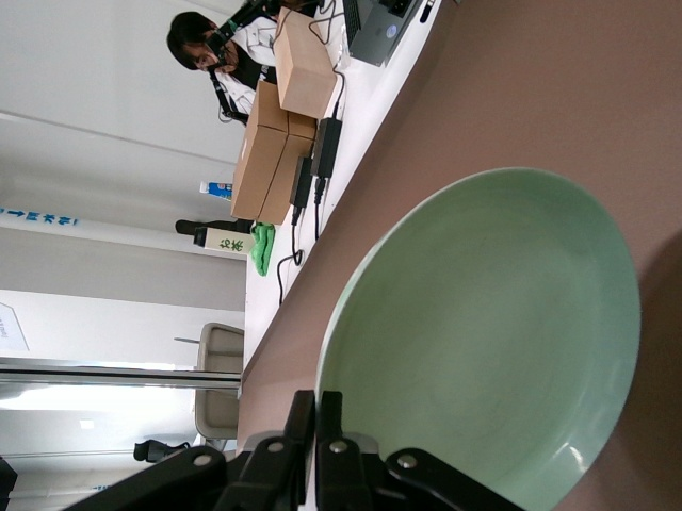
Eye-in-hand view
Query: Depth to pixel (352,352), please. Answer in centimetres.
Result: Roughly 16.1 cm.
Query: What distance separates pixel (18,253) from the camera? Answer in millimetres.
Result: Depth: 2438 mm.
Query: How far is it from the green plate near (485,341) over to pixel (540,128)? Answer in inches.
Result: Straight line: 7.7 in.
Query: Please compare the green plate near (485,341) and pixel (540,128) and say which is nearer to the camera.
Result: Should be the green plate near (485,341).
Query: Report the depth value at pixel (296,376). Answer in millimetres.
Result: Roughly 763 mm from the viewpoint.
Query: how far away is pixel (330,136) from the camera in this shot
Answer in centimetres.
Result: It's about 75.8 cm away.
